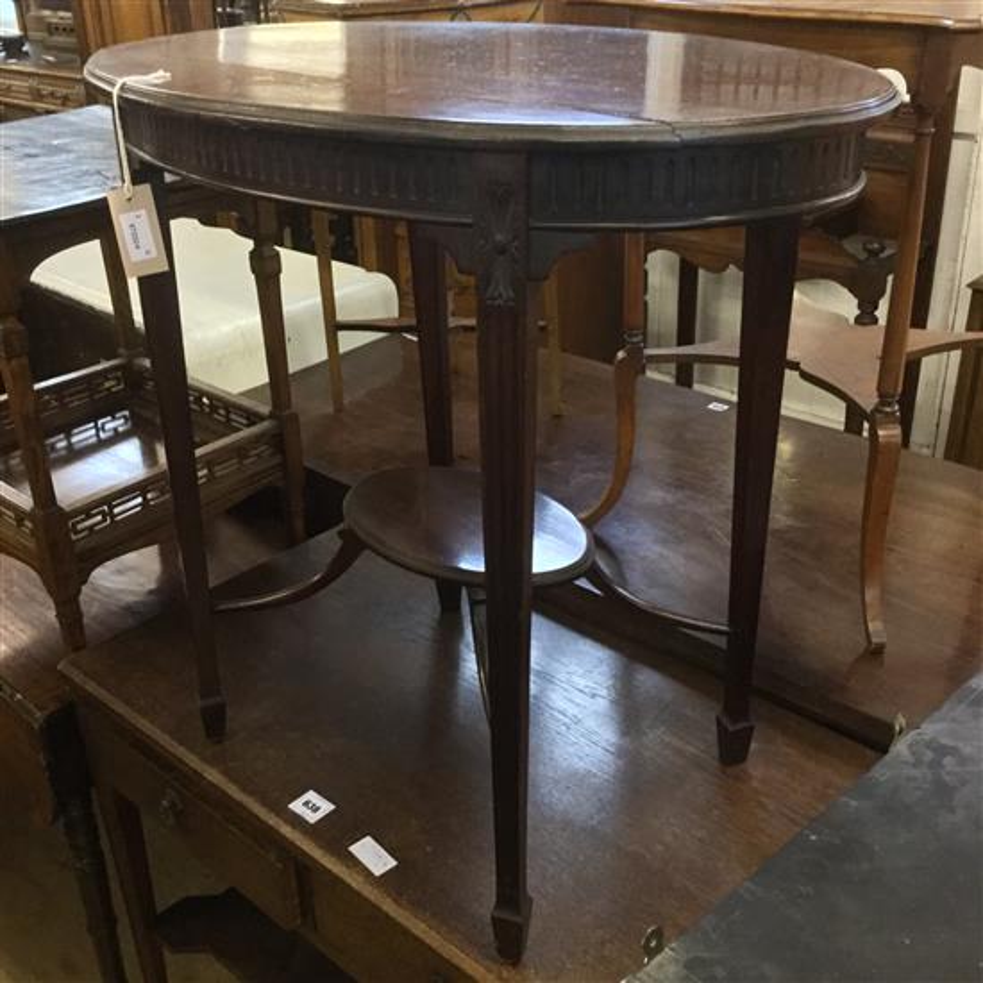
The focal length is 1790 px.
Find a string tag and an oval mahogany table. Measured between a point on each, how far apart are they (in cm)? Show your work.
String tag: pixel (134, 201), depth ≈ 175.9 cm
Oval mahogany table: pixel (508, 224), depth ≈ 145.7 cm
Gap across the image ≈ 37.0 cm
Depth gap = 175.9 - 145.7 = 30.2 cm
Straight-line distance = sqrt(gap across the image^2 + depth gap^2) = sqrt(37.0^2 + 30.2^2) = 47.8 cm
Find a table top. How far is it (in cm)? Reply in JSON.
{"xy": [501, 86], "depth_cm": 161.6}
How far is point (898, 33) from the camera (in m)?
2.227
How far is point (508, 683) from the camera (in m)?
1.611
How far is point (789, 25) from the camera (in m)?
2.446
